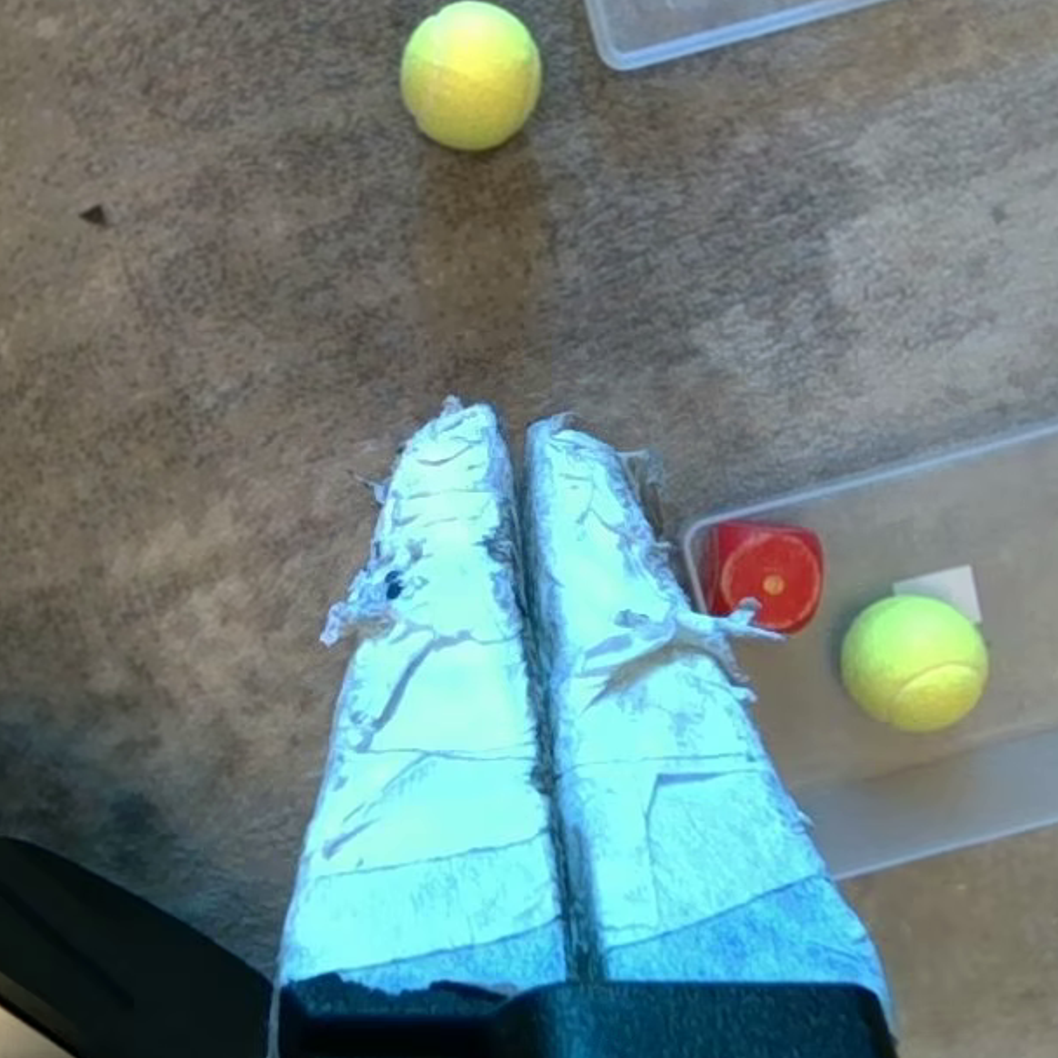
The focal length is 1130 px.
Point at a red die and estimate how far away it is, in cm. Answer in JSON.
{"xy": [764, 571], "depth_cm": 51.9}
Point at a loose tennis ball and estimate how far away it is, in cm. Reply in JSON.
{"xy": [472, 72], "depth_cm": 50.2}
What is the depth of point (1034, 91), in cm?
55.1
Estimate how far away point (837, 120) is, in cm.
55.6
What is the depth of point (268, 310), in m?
0.58
